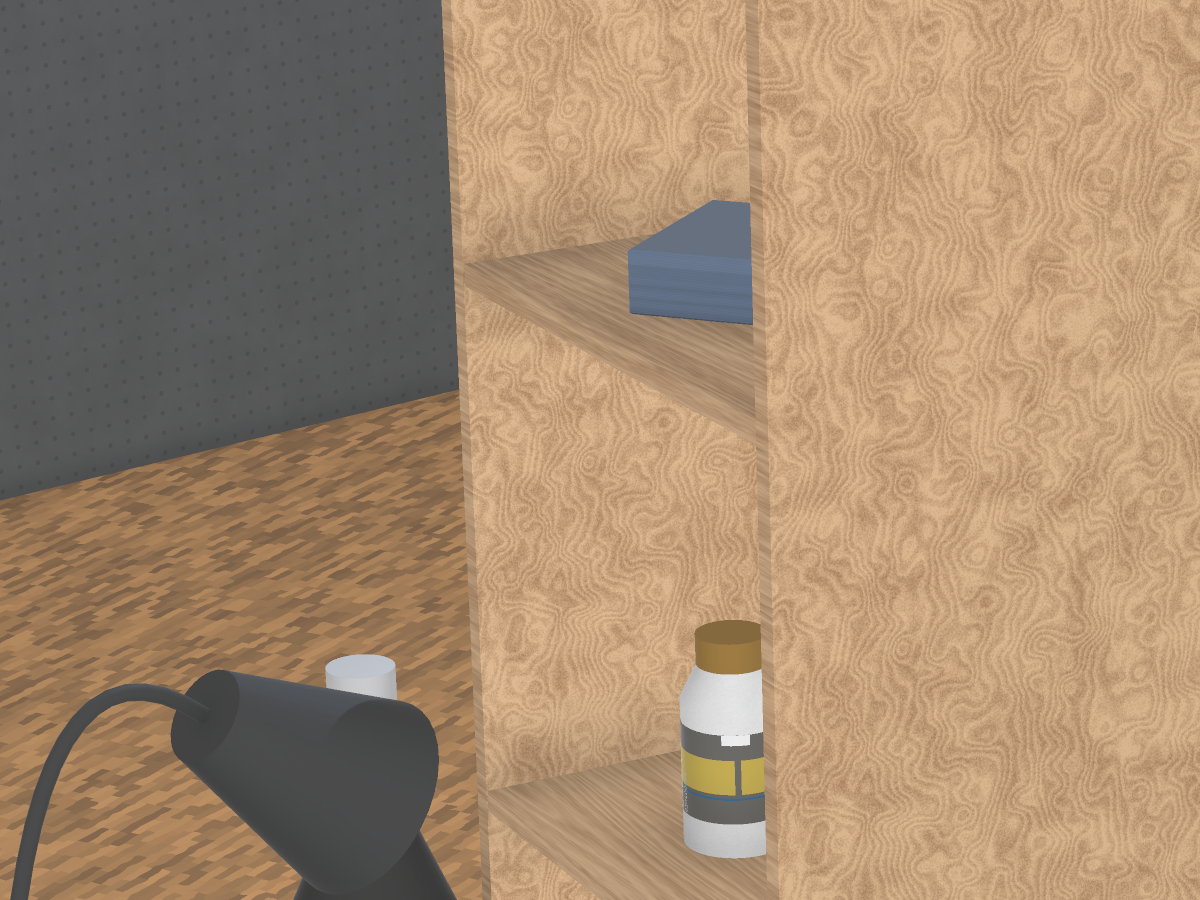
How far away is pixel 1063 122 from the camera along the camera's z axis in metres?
1.60

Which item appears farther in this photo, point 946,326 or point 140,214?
point 140,214

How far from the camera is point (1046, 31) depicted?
5.219 ft

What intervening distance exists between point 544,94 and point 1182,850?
0.41 m

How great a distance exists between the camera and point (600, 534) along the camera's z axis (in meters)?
1.88

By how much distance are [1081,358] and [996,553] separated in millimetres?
80

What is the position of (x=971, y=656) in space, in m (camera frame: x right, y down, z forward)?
(0.140, 0.078, 1.648)

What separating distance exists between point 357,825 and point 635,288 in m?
0.24

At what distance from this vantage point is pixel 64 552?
4.96 metres

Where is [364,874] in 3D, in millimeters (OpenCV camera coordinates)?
(-95, 172, 1773)

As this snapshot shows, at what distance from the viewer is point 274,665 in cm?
457.8

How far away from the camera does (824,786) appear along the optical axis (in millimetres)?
1633

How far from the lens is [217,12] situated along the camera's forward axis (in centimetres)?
517.7

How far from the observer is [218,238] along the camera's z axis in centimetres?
524.8

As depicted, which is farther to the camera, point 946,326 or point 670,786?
point 670,786

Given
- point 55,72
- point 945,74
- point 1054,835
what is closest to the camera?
point 945,74

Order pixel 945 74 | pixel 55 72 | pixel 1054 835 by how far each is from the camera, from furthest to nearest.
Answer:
1. pixel 55 72
2. pixel 1054 835
3. pixel 945 74

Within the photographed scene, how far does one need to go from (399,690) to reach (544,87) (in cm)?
272.0

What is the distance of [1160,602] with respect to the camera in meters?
1.68

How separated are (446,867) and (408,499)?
110.4cm

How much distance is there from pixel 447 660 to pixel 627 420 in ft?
8.93

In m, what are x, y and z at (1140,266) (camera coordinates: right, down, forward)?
(0.202, -0.069, 1.636)
